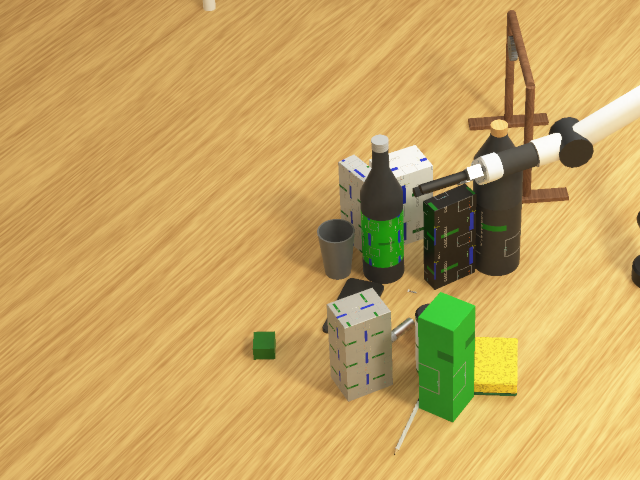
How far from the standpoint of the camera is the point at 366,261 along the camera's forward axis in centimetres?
312.5

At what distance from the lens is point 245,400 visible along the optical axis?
9.614 feet

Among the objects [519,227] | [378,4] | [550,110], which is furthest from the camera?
[378,4]

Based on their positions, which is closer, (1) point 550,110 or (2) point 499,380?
(2) point 499,380

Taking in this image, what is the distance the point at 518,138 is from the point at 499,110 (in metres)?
0.10

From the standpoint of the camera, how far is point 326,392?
9.632 feet

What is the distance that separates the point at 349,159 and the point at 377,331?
1.375 feet

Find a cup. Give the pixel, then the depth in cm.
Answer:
(336, 247), 309.2 cm

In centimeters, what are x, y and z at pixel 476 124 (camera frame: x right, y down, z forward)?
(31.6, -23.3, 347.6)

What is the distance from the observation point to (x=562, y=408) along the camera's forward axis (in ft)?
9.45

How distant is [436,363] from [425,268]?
35.1cm

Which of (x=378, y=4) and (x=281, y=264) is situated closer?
(x=281, y=264)

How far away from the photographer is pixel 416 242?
3.22m

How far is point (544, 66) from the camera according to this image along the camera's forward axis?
364.1 cm

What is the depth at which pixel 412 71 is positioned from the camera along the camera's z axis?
11.972ft

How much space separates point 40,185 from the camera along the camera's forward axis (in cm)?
340.9

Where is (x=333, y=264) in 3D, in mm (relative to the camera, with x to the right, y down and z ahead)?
(25, 45, 3126)

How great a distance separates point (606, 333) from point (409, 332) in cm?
34.5
